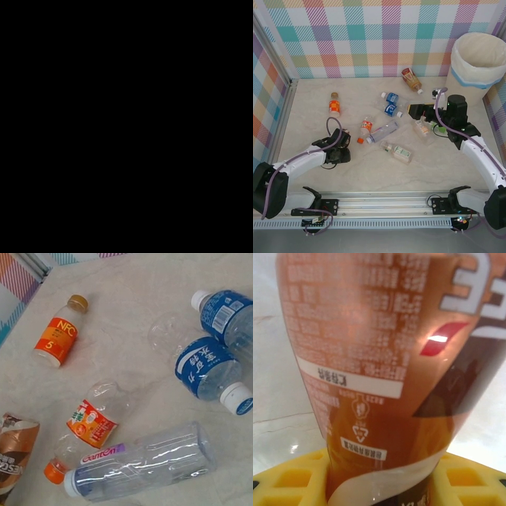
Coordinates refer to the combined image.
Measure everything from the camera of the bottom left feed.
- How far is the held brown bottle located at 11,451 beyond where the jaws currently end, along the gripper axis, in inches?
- 8.9 in
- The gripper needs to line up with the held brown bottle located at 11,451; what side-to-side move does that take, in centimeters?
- Left by 13.7 cm
